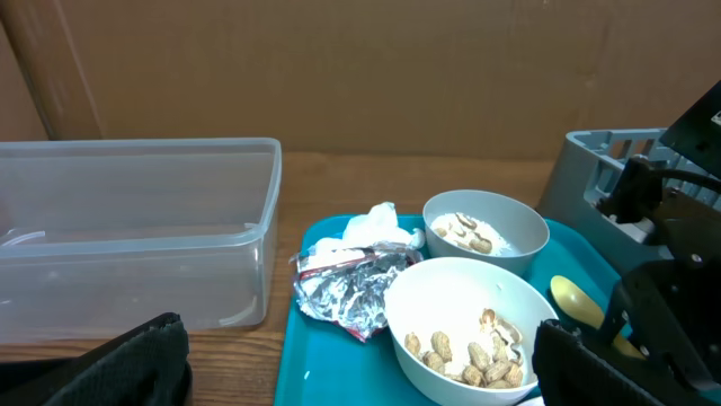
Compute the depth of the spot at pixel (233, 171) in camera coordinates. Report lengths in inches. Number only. 15.4
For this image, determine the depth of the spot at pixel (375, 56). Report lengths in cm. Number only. 54.4
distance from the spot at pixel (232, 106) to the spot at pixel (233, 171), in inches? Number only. 9.6
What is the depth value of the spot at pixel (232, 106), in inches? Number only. 23.2
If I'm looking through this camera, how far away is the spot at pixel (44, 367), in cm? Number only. 22.1
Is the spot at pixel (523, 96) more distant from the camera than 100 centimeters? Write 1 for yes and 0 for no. 0
